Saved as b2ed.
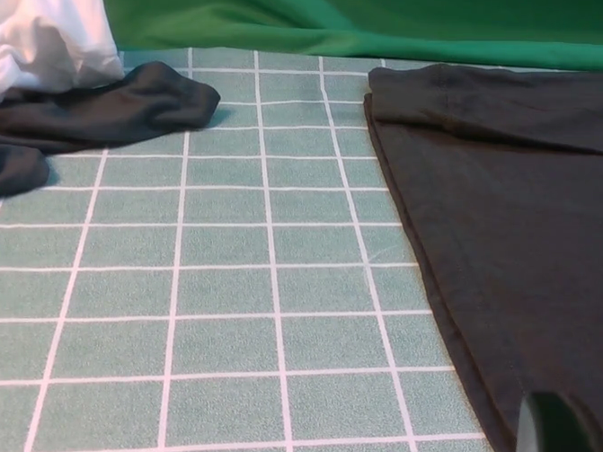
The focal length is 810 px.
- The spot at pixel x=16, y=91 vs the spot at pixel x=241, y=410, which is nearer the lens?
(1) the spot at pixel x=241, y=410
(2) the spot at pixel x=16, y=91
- (1) the spot at pixel x=241, y=410
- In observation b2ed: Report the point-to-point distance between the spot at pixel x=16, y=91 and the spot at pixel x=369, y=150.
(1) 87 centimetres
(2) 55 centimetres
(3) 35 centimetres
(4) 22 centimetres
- (4) 22 centimetres
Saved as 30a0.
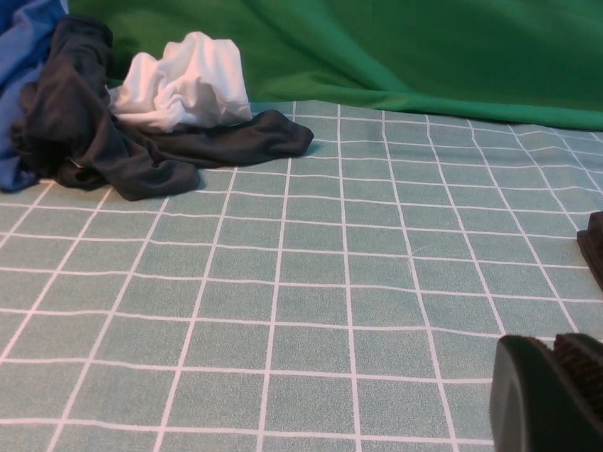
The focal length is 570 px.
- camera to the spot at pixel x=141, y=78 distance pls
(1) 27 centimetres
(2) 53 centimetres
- (2) 53 centimetres
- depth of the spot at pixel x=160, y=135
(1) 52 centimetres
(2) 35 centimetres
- (1) 52 centimetres
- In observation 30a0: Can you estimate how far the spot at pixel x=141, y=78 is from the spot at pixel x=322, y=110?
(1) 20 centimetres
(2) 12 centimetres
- (1) 20 centimetres
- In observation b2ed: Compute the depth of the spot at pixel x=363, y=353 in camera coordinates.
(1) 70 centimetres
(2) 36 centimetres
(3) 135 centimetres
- (2) 36 centimetres
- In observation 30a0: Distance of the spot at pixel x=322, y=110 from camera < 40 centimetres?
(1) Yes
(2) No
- (2) No
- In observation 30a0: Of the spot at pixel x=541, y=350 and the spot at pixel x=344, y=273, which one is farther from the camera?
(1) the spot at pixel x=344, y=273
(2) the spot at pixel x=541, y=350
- (1) the spot at pixel x=344, y=273
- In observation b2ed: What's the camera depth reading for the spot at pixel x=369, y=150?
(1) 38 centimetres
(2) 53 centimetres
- (2) 53 centimetres
